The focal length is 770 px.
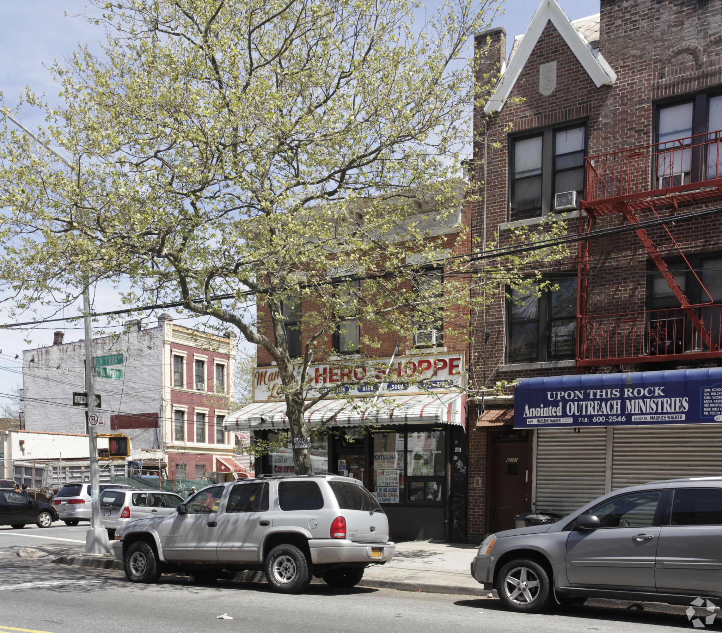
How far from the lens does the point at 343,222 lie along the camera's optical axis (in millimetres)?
15430

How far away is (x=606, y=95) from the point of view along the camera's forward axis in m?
16.5

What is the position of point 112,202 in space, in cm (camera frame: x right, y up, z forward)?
(-410, 189, 1272)

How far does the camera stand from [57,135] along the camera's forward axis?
12.3 m

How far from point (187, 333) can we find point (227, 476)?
835 centimetres

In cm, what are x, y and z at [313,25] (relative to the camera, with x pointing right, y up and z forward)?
(-87, 540, 1430)

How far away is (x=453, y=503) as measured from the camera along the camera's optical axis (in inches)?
693

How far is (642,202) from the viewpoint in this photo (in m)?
15.3

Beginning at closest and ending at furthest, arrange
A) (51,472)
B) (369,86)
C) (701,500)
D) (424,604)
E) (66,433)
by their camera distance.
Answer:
(701,500), (424,604), (369,86), (51,472), (66,433)

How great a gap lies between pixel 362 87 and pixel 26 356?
40.8 metres

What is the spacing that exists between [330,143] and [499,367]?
642 centimetres

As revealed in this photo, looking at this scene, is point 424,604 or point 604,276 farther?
point 604,276

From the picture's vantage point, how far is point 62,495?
1093 inches

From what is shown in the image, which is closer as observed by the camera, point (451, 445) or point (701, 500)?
point (701, 500)

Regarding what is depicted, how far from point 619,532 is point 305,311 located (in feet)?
39.4

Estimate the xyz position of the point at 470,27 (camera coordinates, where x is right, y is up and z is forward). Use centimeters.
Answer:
(206, 543, 1446)

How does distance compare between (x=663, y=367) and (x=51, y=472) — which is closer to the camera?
(x=663, y=367)

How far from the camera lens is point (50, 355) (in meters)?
47.7

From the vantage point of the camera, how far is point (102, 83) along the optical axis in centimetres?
1341

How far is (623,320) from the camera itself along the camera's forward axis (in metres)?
15.5

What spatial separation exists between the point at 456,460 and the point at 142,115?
33.1 feet

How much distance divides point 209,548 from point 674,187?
34.9ft

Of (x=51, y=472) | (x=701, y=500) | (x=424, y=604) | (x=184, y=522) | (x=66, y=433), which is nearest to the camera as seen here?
(x=701, y=500)
